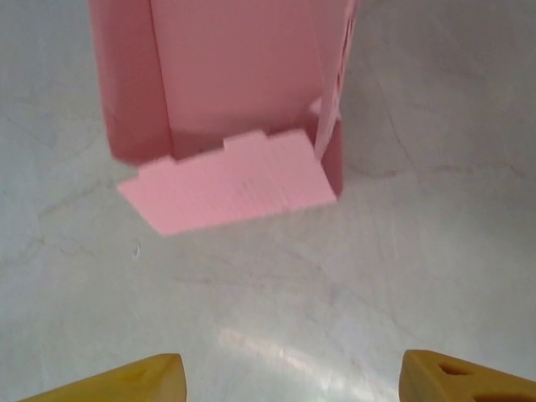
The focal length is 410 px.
1. From fingertips to the pink paper box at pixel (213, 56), what's the distance?
[1] 18.7 centimetres
[2] 9.7 centimetres
[3] 69.5 centimetres
[4] 36.1 centimetres
[1] 18.7 centimetres
